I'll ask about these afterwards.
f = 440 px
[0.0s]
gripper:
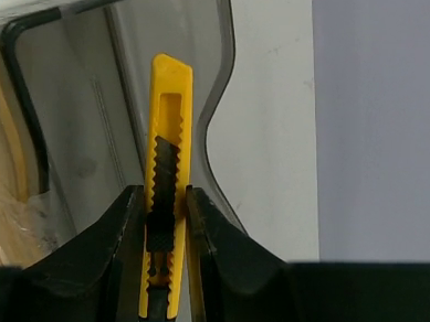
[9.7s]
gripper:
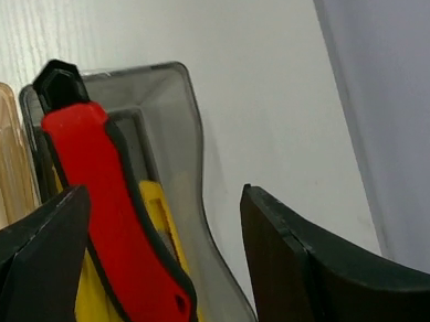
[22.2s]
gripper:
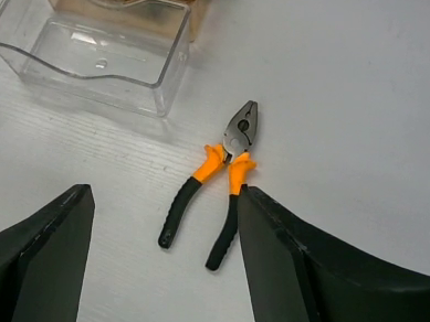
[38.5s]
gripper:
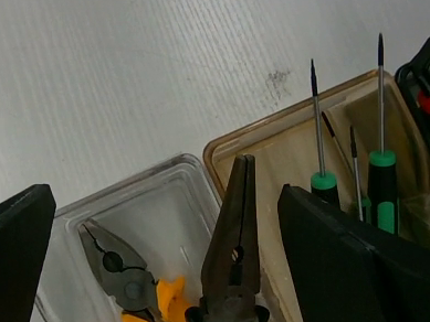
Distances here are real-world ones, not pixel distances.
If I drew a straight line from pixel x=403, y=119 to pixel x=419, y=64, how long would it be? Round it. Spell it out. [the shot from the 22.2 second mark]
six centimetres
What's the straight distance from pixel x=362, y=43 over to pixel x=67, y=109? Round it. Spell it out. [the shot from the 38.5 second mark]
sixteen centimetres
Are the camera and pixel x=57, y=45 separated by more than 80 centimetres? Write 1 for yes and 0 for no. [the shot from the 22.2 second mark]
0
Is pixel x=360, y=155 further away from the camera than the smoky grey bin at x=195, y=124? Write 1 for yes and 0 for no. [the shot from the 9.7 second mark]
1
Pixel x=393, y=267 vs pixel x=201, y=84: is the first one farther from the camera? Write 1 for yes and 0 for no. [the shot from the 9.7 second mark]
0
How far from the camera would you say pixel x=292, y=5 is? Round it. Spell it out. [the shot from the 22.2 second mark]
forty-two centimetres
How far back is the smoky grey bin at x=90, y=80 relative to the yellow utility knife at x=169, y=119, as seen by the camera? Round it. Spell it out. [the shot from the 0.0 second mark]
five centimetres
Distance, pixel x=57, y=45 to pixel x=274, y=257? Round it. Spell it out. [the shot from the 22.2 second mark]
thirty-seven centimetres
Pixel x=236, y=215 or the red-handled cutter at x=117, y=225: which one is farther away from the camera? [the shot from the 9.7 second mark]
pixel x=236, y=215
